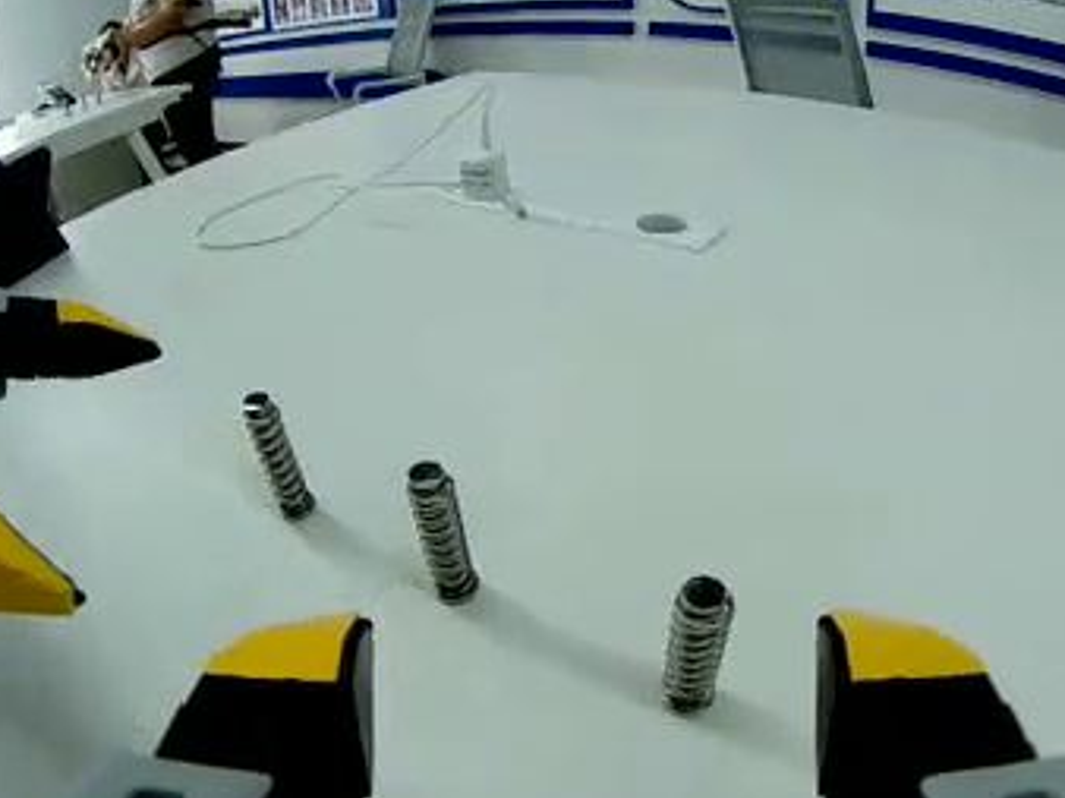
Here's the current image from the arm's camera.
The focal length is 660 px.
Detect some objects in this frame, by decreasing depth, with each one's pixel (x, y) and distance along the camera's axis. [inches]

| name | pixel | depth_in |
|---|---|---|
| white charger adapter | [483, 175] | 21.8 |
| metal spring | [263, 421] | 8.9 |
| metal spring | [430, 490] | 7.6 |
| metal spring | [701, 613] | 5.9 |

